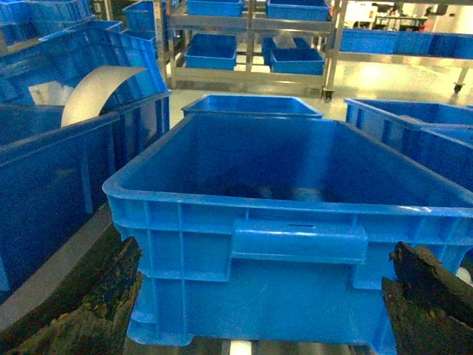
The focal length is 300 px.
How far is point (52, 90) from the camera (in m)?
0.635
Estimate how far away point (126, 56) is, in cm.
73.8
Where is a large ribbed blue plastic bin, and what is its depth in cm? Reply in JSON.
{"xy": [250, 105], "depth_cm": 103.6}
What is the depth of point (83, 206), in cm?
50.1
